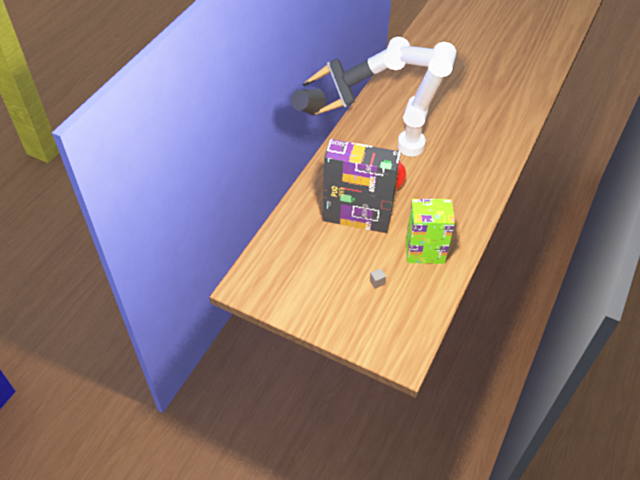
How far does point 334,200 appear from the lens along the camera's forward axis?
5.481ft

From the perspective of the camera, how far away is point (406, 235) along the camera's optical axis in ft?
5.52

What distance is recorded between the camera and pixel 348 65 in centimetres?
272.8

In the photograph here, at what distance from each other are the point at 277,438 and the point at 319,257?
87.7 cm

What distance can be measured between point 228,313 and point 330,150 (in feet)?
3.71

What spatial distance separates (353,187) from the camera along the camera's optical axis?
1621mm

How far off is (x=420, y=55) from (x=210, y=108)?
1.857 ft

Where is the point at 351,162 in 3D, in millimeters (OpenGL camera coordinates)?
(68, 168, -1561)

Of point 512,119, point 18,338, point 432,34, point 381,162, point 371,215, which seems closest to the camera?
point 381,162

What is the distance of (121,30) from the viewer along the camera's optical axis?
11.932 ft

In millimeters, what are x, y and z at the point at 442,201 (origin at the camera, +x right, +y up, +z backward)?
(270, 85, -1585)

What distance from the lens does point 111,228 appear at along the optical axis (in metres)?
1.67

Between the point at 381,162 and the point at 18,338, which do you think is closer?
the point at 381,162

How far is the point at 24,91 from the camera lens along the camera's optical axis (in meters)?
2.77

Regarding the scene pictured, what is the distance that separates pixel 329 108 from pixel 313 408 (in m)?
1.04

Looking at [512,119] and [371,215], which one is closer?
[371,215]

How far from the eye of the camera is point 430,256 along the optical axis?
5.387ft

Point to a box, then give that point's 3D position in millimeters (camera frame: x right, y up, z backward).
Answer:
(429, 231), at (239, 19, -1571)
